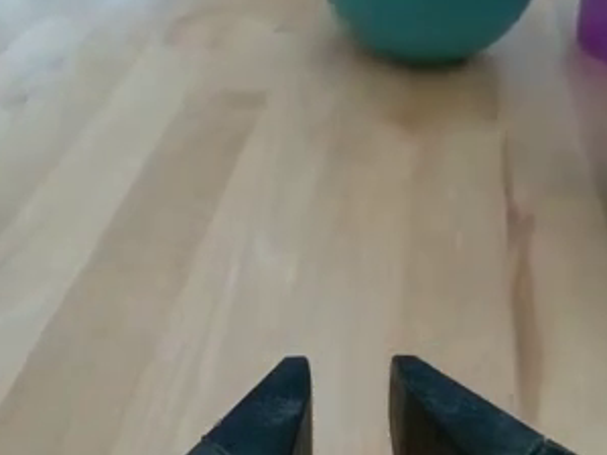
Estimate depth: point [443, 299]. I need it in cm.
27.8 centimetres

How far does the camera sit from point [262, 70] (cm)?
43.2 centimetres

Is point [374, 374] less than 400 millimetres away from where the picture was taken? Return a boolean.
true

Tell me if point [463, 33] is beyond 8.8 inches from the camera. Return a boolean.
true

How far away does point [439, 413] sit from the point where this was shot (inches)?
3.2 inches

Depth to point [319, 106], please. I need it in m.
0.399 metres

